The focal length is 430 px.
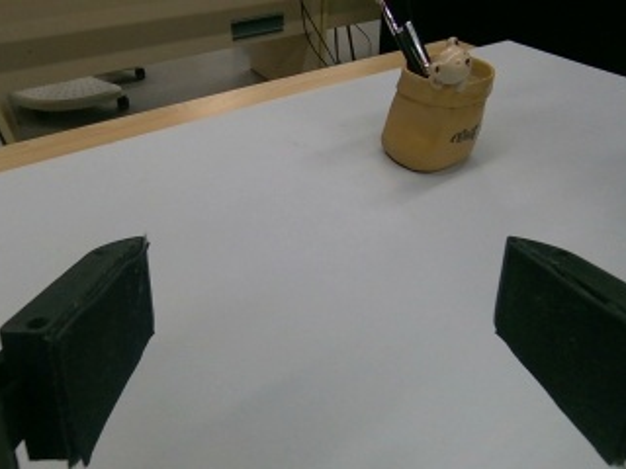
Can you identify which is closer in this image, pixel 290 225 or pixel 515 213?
pixel 290 225

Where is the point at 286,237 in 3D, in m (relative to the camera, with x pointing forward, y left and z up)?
(0.305, 0.020, -0.002)

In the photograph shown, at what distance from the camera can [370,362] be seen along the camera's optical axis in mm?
231

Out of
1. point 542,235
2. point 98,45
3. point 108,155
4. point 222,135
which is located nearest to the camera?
point 542,235

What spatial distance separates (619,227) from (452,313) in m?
0.167

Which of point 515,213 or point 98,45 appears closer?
point 515,213

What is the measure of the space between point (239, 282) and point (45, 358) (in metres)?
0.213

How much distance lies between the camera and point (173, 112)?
0.488 m

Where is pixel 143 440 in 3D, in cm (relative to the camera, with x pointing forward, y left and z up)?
(19.2, 7.9, -9.7)

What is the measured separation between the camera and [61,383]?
0.198 ft

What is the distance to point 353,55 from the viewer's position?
1.894 metres

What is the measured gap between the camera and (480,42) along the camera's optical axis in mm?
1239

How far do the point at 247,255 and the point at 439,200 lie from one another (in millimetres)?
161

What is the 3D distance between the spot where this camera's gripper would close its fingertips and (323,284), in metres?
0.161

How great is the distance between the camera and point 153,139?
406 millimetres

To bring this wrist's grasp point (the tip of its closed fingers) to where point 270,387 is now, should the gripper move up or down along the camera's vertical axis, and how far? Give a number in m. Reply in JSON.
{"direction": "down", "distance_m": 0.072}

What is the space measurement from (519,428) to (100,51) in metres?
1.486

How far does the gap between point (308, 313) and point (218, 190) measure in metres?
0.145

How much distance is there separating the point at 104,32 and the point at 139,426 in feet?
4.618

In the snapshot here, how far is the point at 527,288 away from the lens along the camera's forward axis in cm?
8.9

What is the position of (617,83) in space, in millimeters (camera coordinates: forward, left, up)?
(545, -370, 185)

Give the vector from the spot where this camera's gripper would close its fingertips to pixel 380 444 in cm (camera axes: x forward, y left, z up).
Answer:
(8.4, -3.0, -9.0)

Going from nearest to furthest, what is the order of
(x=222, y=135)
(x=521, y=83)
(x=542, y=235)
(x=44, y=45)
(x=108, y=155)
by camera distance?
(x=542, y=235) < (x=108, y=155) < (x=222, y=135) < (x=521, y=83) < (x=44, y=45)

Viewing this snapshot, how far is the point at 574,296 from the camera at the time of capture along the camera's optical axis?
0.077 m

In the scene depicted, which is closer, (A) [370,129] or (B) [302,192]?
(B) [302,192]

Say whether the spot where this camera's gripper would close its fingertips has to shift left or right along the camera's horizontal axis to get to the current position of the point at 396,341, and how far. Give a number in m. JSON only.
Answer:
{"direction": "right", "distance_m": 0.045}

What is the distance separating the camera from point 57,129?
164.3 centimetres
